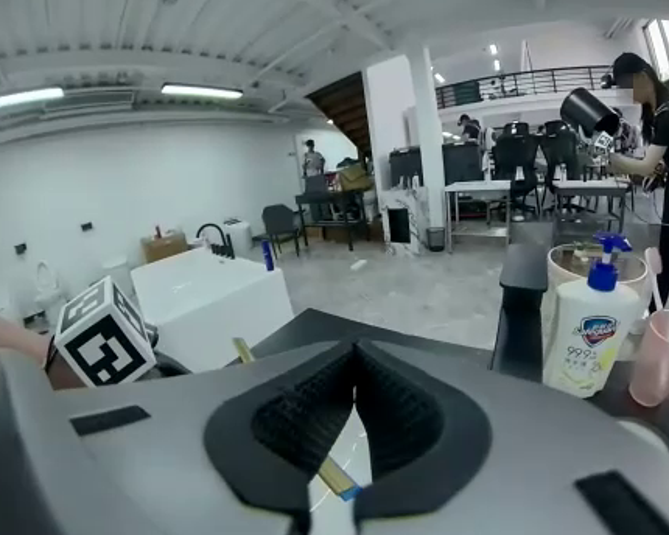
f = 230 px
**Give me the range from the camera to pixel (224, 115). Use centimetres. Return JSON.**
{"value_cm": 397.1}

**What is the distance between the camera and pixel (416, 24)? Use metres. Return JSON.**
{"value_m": 1.953}

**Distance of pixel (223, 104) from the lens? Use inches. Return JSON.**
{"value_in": 157.0}

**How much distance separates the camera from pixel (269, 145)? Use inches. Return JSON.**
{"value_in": 207.0}

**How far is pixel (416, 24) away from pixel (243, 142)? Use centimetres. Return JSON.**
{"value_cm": 428.2}

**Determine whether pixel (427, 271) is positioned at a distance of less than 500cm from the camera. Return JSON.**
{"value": true}

